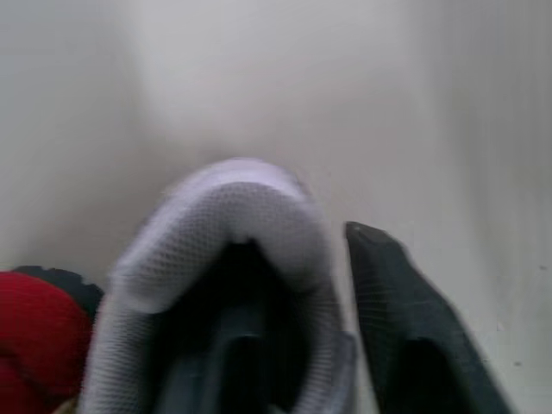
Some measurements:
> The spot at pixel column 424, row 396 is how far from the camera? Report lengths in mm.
59
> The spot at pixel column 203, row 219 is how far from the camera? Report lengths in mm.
62
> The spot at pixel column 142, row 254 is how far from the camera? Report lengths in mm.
61
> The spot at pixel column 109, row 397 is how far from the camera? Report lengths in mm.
61
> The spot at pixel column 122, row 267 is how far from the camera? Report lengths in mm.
62
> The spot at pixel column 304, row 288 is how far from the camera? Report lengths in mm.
70
